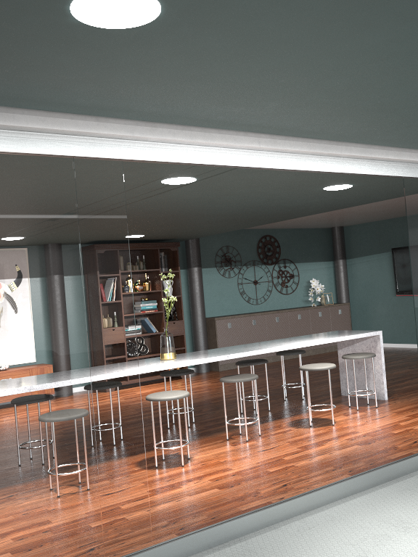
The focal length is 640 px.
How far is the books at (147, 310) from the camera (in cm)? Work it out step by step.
Edges: (134, 312), (158, 310)
Physical size ≈ 34.0 cm
Size in pixels = √((158 - 134)² + (312 - 310)²) = 24 px
Distance = focal length · physical size / size in pixels = 640 · 34.0 / 24 = 906.7 cm
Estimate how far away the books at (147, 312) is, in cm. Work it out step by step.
Edges: (134, 312), (158, 311)
Physical size ≈ 33.8 cm
Size in pixels = √((158 - 134)² + (312 - 311)²) = 24 px
Distance = focal length · physical size / size in pixels = 640 · 33.8 / 24 = 901.3 cm
